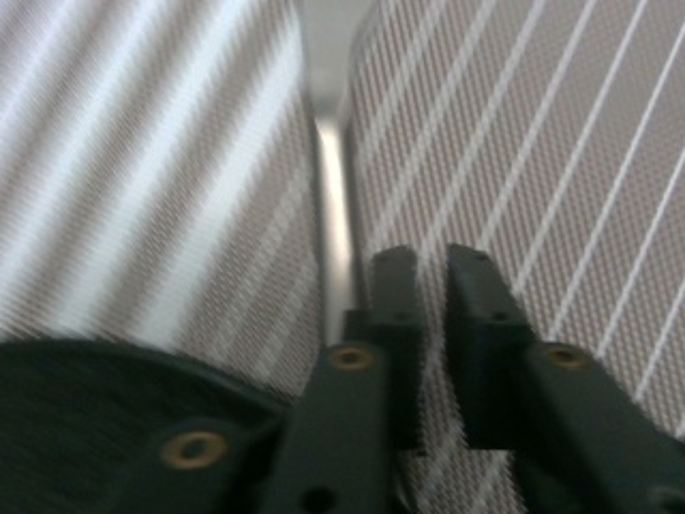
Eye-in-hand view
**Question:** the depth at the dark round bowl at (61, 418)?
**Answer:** 10.9 centimetres

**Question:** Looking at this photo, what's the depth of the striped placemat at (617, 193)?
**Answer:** 11.5 centimetres

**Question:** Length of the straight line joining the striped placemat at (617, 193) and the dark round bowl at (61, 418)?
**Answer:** 14.4 centimetres

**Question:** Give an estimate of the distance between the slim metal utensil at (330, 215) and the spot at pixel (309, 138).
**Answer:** 2.2 centimetres

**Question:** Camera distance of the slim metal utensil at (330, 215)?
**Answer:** 12.3 centimetres

